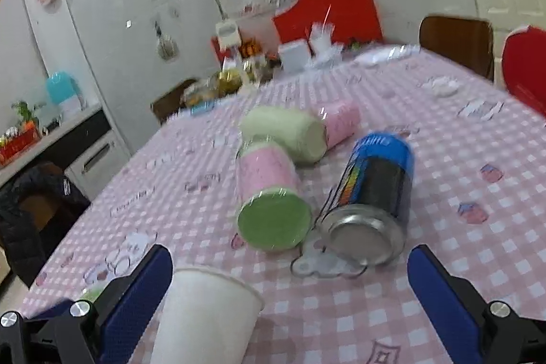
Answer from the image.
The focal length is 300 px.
Input: I need the width of the green lid located at (276, 220). A rough figure will do. Say it as you would aloud.
Output: sixty-four millimetres
Input: the green lid located at (276, 220) or the blue-and-black can nearer to camera
Output: the blue-and-black can
